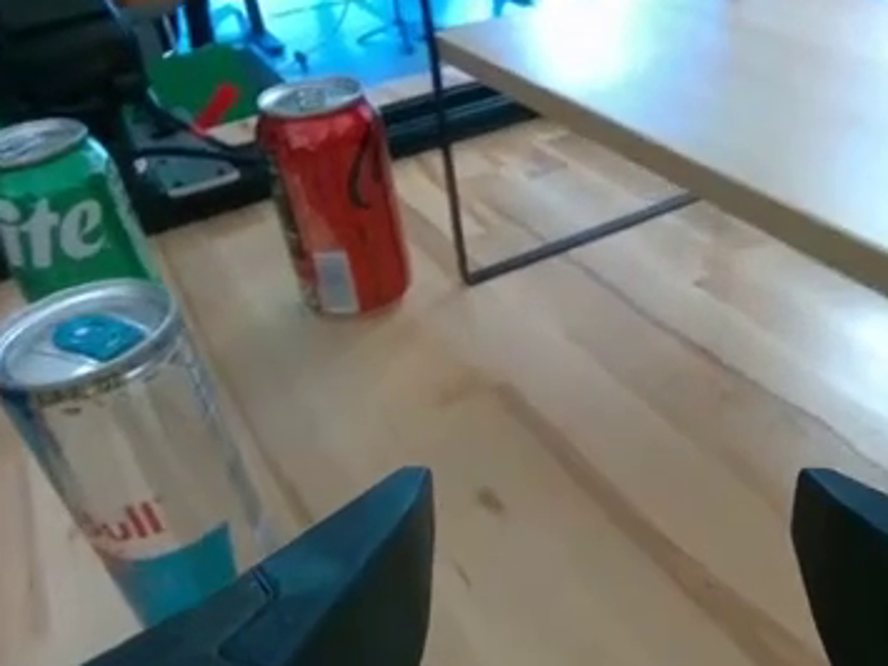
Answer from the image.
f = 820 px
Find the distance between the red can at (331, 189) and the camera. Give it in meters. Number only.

0.417

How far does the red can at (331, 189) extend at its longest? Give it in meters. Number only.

0.126

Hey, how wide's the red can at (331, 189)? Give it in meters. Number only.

0.061

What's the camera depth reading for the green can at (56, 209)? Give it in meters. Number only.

0.384

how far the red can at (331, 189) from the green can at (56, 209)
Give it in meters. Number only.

0.128

